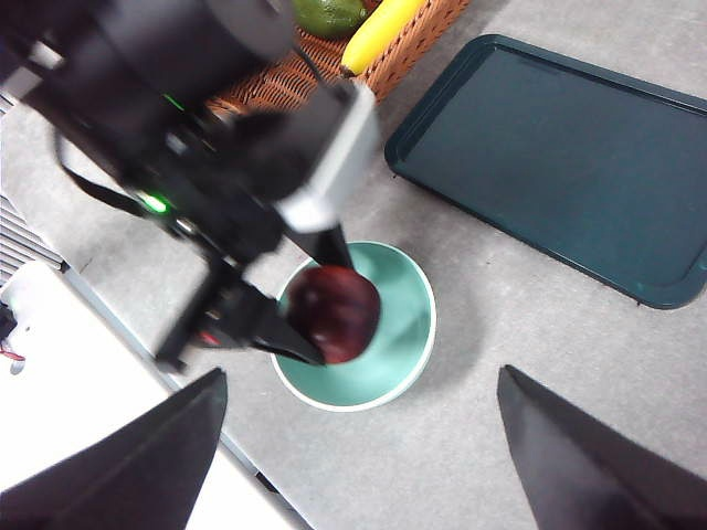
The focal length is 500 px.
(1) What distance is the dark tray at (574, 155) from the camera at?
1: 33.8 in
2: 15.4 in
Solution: 2: 15.4 in
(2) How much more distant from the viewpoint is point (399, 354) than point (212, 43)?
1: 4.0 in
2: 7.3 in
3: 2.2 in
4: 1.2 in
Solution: 2: 7.3 in
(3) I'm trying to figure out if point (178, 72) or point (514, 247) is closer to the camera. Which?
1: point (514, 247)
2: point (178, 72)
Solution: 2: point (178, 72)
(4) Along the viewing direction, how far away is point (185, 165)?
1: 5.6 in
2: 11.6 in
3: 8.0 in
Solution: 3: 8.0 in
